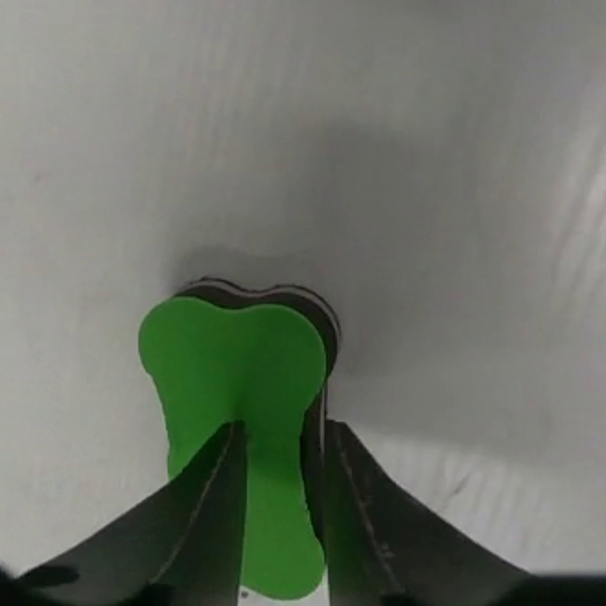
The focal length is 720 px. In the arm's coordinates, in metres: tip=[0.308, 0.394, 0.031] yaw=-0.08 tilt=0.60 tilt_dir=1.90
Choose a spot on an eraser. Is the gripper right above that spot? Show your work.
Eraser: pixel (240, 367)
Going straight down, the gripper lands at: (296, 419)
Offset right in the picture ~ -0.012 m
Offset up in the picture ~ 0.011 m
Picture right, in the arm's axes = (cos(yaw), sin(yaw)) = (cos(-0.08), sin(-0.08)) = (0.997, -0.080)
Picture up, in the arm's axes = (-sin(yaw), cos(yaw)) = (0.080, 0.997)
Move = offset right * picture right + offset up * picture up = -0.012 * (0.997, -0.080) + 0.011 * (0.080, 0.997) = (-0.011, 0.012) m
Goal = tip + move = (0.308, 0.394) + (-0.011, 0.012) = (0.297, 0.406) m
Distance to move = sqrt((-0.011)**2 + 0.012**2) = 0.016 m
Lined up (within 0.02 m)? 0.016 < 0.02, so yes
